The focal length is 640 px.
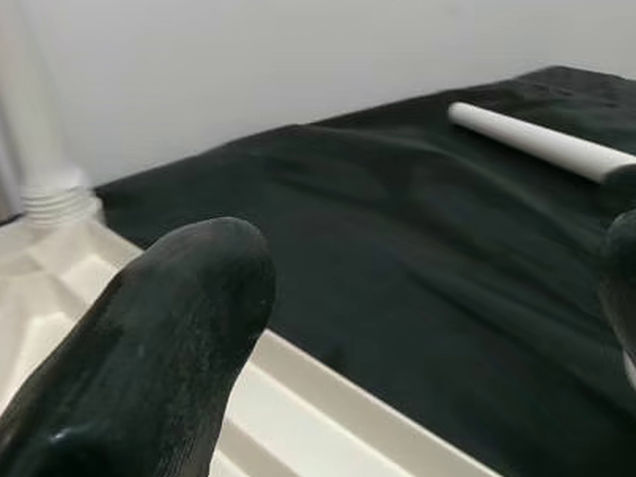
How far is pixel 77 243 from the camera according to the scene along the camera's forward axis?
0.456 metres

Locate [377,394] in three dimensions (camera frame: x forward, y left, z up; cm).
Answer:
(30.5, -2.9, -7.4)

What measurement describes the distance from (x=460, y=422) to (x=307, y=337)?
98 mm

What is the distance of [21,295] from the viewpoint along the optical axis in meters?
0.388

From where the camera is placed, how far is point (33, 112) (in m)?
0.451

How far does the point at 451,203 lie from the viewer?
0.475m

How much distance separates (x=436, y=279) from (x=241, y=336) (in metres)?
0.311

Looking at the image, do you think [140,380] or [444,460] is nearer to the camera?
[140,380]

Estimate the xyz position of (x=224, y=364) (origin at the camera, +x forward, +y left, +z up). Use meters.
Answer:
(0.081, 0.011, -0.016)

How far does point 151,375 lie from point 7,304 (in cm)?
35.6

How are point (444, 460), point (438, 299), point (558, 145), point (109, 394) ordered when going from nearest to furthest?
point (109, 394) < point (444, 460) < point (438, 299) < point (558, 145)

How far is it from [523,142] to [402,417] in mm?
359

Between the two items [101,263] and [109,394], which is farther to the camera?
[101,263]

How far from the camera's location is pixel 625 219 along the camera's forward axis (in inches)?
3.61

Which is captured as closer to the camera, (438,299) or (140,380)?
(140,380)

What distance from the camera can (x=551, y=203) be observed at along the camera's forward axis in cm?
46.2

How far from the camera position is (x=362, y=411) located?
28.7 centimetres

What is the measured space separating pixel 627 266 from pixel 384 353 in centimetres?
24.9

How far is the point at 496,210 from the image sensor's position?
459mm

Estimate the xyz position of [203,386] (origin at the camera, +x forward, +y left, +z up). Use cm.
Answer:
(7.5, 1.3, -1.7)

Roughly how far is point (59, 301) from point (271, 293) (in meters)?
0.320

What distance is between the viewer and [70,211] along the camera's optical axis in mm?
475

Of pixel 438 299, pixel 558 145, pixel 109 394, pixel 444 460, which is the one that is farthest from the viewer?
pixel 558 145
